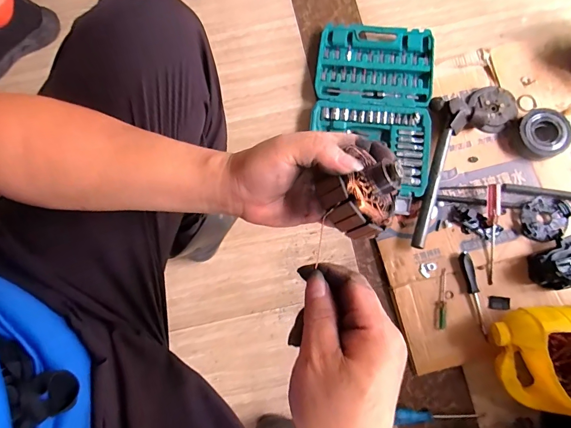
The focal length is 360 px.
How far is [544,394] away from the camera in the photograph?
0.633 m

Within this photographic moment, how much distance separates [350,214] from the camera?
0.274 metres

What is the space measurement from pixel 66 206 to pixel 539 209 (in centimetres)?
81.8

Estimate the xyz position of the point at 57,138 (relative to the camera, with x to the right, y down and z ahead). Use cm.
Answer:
(-18.7, -6.2, 29.3)

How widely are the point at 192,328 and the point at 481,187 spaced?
2.202 feet

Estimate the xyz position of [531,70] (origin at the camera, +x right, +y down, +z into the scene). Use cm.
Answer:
(55.8, -32.6, 81.0)

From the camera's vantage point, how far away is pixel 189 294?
745 millimetres

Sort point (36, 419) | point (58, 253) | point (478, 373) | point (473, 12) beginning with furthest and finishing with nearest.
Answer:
point (473, 12)
point (478, 373)
point (58, 253)
point (36, 419)

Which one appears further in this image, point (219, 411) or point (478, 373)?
point (478, 373)

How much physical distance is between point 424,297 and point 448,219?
170 mm

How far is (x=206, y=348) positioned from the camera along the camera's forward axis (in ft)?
2.395

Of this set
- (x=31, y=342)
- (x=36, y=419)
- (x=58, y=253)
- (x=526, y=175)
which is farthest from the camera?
(x=526, y=175)

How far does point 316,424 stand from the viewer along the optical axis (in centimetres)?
20.0

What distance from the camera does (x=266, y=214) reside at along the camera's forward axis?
1.012 ft

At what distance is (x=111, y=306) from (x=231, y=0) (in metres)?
0.803

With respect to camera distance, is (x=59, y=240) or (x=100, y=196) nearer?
(x=100, y=196)

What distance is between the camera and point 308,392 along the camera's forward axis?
0.206 meters

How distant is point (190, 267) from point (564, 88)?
36.16 inches

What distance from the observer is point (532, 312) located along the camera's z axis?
0.621 meters

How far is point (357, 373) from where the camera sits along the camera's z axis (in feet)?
0.653

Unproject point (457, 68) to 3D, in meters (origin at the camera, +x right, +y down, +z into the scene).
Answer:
(0.393, -0.331, 0.815)

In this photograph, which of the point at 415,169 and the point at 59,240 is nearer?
the point at 59,240

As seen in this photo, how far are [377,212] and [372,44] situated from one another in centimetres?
68.2
